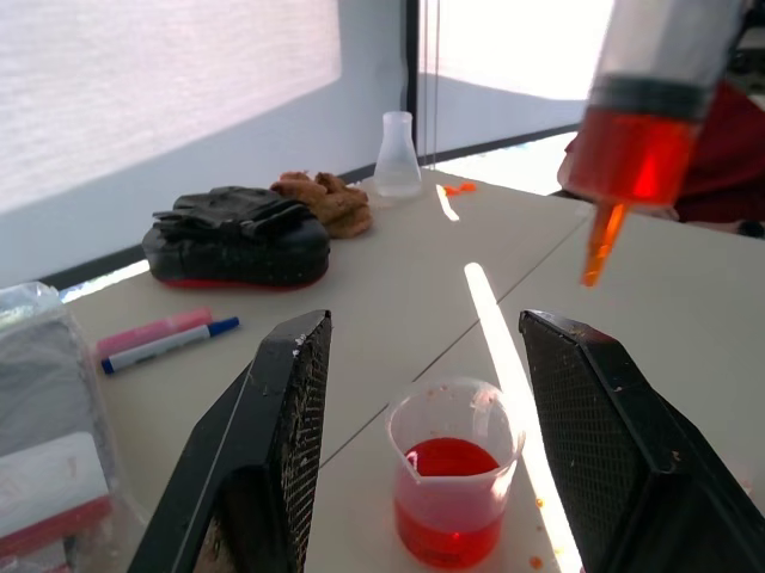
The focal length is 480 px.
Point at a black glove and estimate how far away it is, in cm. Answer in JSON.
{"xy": [233, 233], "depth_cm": 51.1}
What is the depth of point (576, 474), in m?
0.077
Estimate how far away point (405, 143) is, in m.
0.775
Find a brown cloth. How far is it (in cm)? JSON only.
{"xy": [324, 197], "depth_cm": 64.1}
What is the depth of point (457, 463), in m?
0.276
